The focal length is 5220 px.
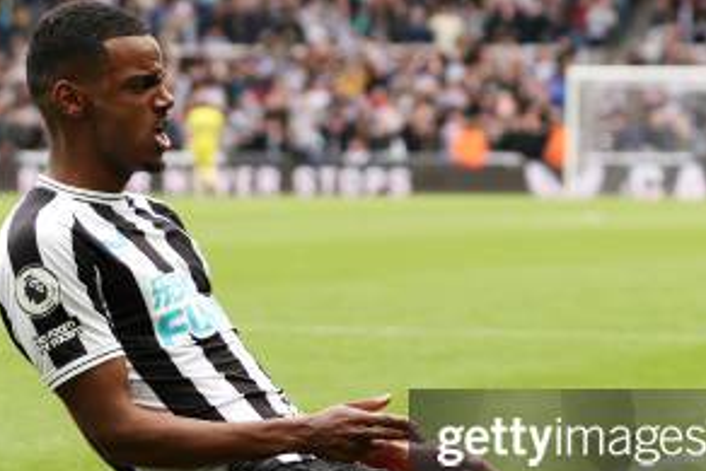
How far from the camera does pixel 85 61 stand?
11.5 m

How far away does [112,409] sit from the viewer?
11.3m

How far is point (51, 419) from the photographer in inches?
909

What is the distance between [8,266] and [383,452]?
0.98m

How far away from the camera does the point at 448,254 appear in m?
49.5

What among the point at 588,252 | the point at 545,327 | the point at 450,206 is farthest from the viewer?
the point at 450,206

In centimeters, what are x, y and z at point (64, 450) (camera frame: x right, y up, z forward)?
(-116, -86, 2093)

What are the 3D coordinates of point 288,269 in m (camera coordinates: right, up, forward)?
(-0.55, -0.29, 44.75)

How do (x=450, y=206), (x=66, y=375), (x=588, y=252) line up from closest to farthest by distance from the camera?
(x=66, y=375)
(x=588, y=252)
(x=450, y=206)

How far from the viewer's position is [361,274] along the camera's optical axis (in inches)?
1713

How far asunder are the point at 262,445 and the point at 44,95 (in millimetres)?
956

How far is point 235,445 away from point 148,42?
3.13ft

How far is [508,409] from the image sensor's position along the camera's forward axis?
1162cm

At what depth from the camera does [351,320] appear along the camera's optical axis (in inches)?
1329

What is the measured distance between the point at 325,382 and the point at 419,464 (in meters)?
14.3

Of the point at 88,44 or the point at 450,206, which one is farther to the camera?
the point at 450,206

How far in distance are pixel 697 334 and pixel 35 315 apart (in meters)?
20.3

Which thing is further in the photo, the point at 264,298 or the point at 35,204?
the point at 264,298

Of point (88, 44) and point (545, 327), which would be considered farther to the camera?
point (545, 327)

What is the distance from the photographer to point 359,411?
36.2 ft

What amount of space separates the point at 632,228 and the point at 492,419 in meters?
50.3

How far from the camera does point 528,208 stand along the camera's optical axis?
7449 cm

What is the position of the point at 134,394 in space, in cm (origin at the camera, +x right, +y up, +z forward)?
(-49, -36, 1171)
